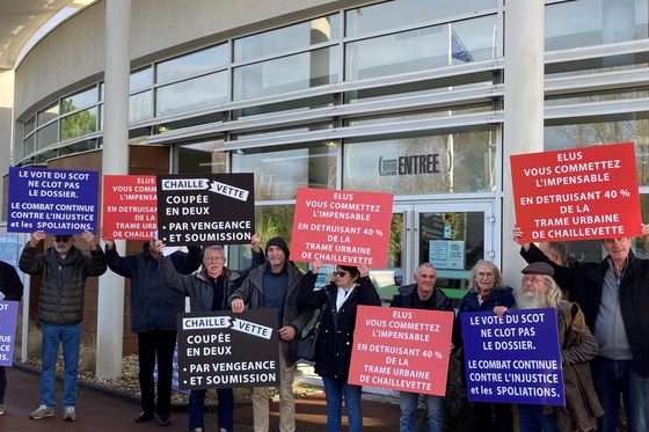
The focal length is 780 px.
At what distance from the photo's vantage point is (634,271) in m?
5.70

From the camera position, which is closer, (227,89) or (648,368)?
(648,368)

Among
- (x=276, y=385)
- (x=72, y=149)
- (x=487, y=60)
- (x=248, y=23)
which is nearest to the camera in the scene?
(x=276, y=385)

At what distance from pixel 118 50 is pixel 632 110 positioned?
273 inches

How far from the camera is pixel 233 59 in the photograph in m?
12.6

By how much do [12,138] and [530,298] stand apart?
20.2m

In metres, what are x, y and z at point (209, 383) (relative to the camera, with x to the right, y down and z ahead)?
(-1.01, 1.47, 6.80)

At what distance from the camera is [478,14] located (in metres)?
9.76

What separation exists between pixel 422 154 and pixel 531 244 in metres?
4.14

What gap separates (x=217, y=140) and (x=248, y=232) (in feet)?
17.2

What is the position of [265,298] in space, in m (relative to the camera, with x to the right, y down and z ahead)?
(-0.55, 0.76, 7.24)

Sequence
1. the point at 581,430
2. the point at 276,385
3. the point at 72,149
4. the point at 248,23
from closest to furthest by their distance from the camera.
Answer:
1. the point at 581,430
2. the point at 276,385
3. the point at 248,23
4. the point at 72,149

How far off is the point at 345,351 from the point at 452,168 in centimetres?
390

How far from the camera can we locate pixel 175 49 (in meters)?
13.6

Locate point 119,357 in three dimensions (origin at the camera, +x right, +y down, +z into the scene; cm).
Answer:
(-289, 200, 1093)

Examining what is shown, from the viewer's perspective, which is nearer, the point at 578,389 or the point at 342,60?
the point at 578,389

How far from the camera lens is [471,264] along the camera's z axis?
9689 millimetres

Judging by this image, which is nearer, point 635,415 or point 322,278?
point 635,415

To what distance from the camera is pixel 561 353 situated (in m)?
5.61

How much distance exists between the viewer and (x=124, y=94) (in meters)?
11.2

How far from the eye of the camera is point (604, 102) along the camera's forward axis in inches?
344

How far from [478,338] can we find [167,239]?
3.30 meters

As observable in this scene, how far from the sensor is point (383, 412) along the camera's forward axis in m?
9.18
